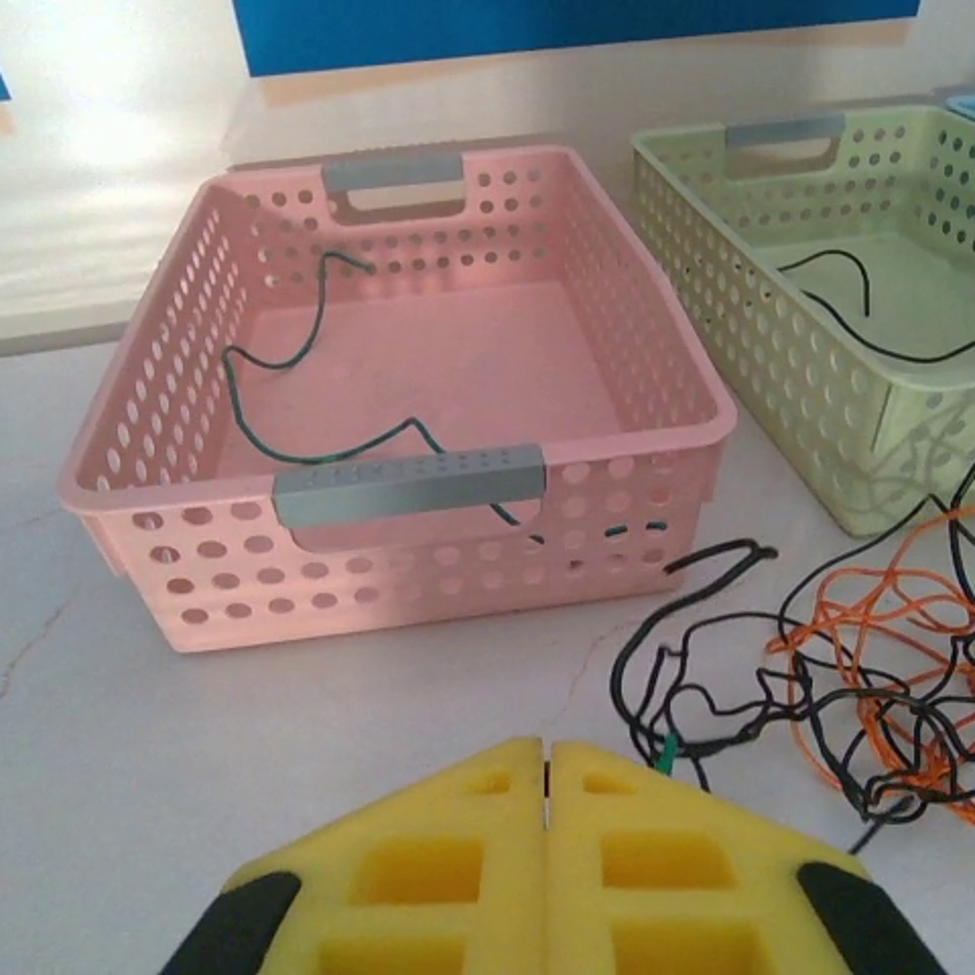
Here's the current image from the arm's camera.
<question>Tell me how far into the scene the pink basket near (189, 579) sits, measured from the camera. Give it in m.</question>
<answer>About 0.257 m</answer>
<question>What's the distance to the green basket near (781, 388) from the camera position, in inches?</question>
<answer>About 13.8 in</answer>
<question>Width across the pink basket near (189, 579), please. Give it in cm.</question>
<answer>About 20.8 cm</answer>
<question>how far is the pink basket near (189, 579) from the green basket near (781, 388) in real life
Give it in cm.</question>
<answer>About 24.8 cm</answer>
